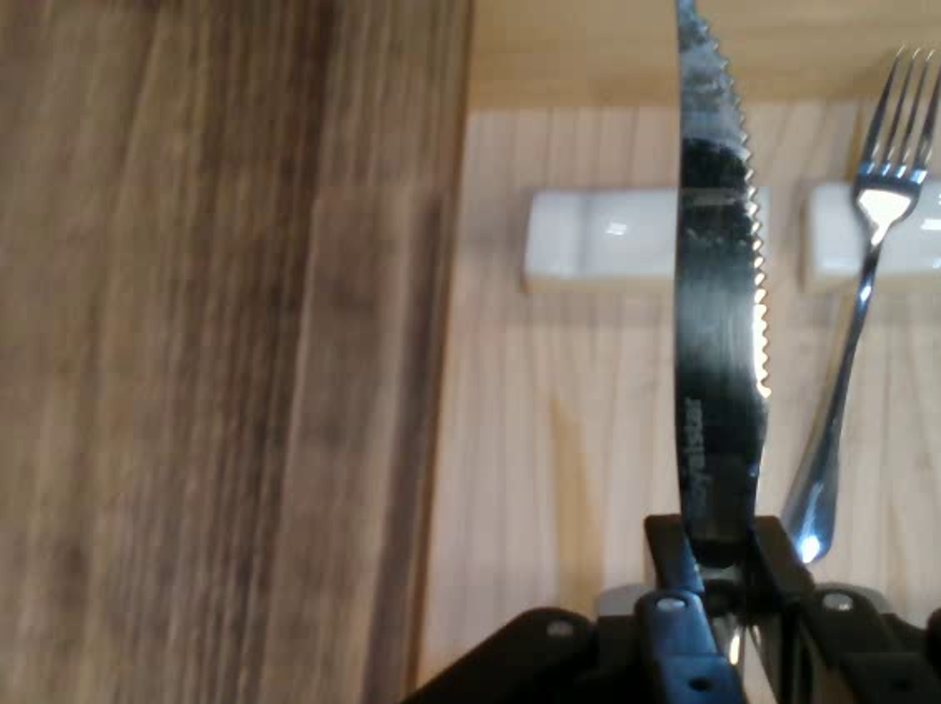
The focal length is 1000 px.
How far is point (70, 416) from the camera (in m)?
0.368
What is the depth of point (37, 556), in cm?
36.1
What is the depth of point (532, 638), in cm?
13.1
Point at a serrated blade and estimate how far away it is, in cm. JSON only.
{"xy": [720, 312], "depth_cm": 16.5}
